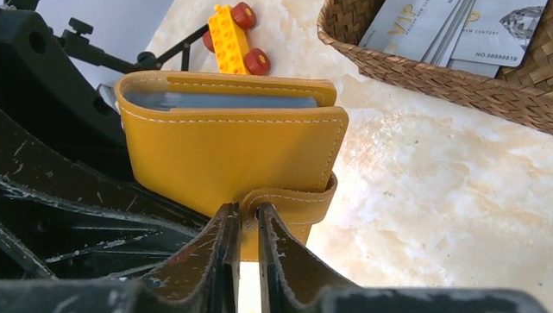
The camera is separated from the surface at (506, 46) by 253 mm.
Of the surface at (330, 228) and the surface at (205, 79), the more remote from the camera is the surface at (330, 228).
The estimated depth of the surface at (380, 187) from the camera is 299 mm.
